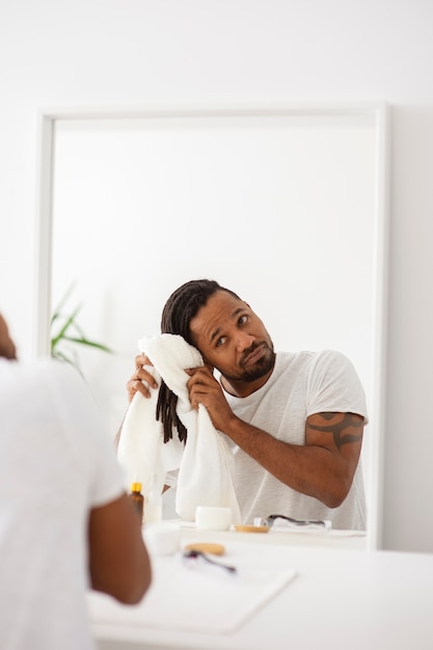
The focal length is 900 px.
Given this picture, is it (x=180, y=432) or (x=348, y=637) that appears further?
(x=180, y=432)

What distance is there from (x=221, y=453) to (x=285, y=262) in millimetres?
449

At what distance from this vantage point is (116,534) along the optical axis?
1106 millimetres

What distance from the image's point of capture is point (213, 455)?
202 cm

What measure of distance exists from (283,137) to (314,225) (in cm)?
21

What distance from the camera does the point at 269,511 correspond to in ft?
6.53

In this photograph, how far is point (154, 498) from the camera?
204cm

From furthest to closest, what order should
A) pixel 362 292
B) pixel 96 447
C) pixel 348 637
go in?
pixel 362 292 > pixel 348 637 > pixel 96 447

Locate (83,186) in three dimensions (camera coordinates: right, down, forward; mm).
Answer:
(-313, -327, 2131)

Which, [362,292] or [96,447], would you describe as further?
[362,292]

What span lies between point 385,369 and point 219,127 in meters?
0.66

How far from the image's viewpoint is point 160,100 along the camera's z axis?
6.93 ft

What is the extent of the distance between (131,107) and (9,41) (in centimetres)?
38

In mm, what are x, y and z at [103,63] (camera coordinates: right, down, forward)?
(-269, -621, 2150)

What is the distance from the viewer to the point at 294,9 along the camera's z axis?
6.73 feet

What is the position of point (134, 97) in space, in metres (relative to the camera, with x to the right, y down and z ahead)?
(-0.19, -0.54, 2.13)

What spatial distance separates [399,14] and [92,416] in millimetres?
1338

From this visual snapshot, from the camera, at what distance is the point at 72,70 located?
2.17 metres

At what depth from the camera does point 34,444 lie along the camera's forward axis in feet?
3.48

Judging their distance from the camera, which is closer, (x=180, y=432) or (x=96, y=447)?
(x=96, y=447)

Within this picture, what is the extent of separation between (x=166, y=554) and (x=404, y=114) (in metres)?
1.08

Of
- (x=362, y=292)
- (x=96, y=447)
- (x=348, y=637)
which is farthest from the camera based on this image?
(x=362, y=292)

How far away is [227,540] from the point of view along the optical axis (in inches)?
79.0
